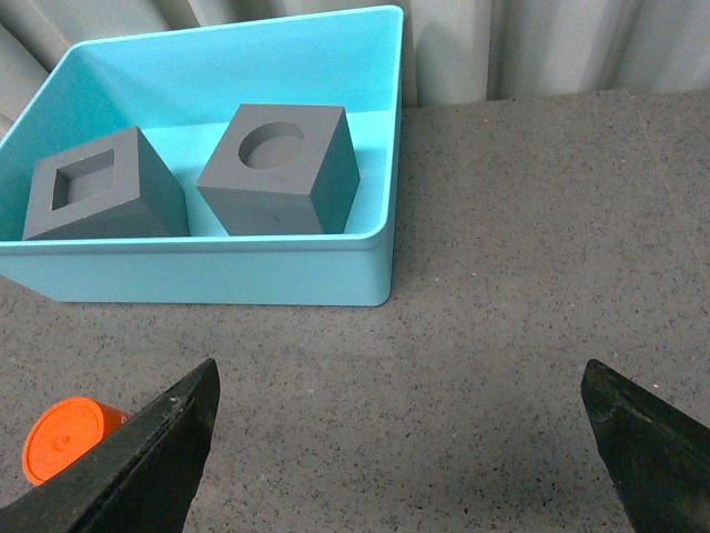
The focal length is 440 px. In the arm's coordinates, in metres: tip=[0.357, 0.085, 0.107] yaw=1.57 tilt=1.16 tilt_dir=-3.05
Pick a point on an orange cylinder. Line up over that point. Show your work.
Orange cylinder: at (67, 435)
Going straight down, the gripper lands at: (435, 505)
Error right in the picture ≈ -0.185 m
Error up in the picture ≈ 0.023 m
Picture right, in the arm's axes = (cos(yaw), sin(yaw)) = (cos(1.57), sin(1.57)) = (0.001, 1.000)
Picture up, in the arm's axes = (-sin(yaw), cos(yaw)) = (-1.000, 0.001)
Move = error right × picture right + error up × picture up = -0.185 × (0.001, 1.000) + 0.023 × (-1.000, 0.001) = (-0.023, -0.185) m
Target = tip + move = (0.357, 0.085) + (-0.023, -0.185) = (0.334, -0.100) m
Length of the move = √((-0.023)² + (-0.185)²) = 0.186 m
Lined up to begin with (within 0.02 m)? 0.186 ≥ 0.02, so no
